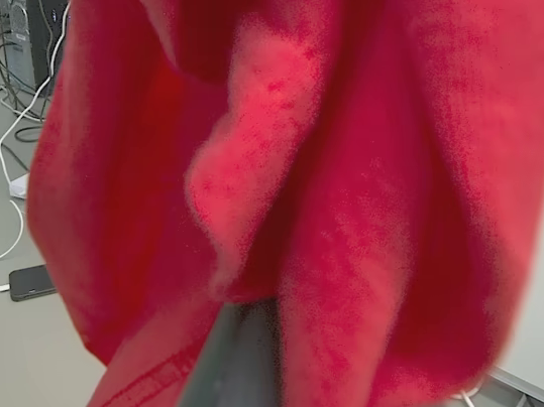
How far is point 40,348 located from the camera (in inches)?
32.68

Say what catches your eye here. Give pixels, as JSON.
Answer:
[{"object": "red cloth", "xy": [330, 53]}]

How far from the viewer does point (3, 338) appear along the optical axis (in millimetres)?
842

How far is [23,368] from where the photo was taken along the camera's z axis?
2.605 ft

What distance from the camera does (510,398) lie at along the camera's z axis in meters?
0.777
